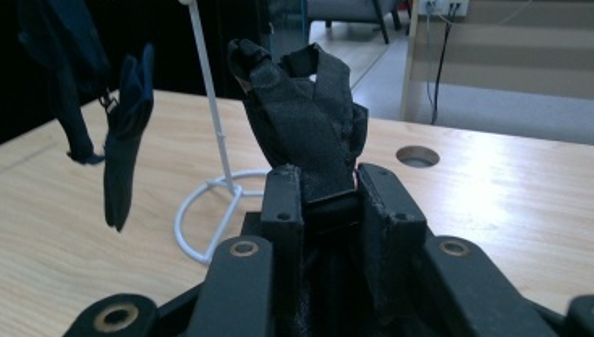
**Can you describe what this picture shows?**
A black gripper holds a piece of dark strap-like fabric above a light wooden table, with more dark fabric hanging on the left near a white wire stand.

**Tell me the distance from the viewpoint to the surface at (156,120). Give it in inches.**
21.0 inches

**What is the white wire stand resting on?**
A light wooden table

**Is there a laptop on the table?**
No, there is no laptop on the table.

